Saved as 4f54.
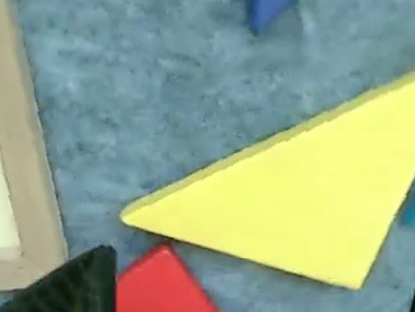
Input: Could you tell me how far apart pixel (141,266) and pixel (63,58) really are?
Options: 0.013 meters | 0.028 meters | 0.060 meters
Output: 0.060 meters
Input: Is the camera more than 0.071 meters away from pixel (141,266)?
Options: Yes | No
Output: Yes
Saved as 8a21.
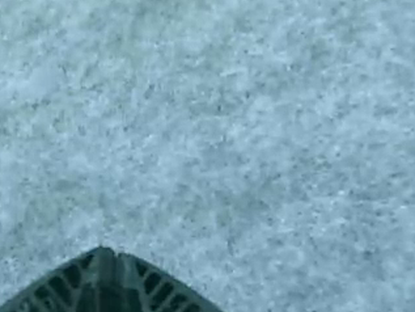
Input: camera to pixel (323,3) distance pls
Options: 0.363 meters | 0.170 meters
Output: 0.170 meters
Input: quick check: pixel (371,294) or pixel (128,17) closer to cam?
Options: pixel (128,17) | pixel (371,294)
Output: pixel (371,294)
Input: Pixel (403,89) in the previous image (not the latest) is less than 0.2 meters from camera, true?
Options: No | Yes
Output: Yes
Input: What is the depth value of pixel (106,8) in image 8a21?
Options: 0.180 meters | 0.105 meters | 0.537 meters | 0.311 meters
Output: 0.180 meters
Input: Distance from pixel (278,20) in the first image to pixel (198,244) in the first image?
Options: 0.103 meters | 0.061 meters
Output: 0.061 meters
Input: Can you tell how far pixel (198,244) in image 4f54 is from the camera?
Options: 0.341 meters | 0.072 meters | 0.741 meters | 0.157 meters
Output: 0.157 meters
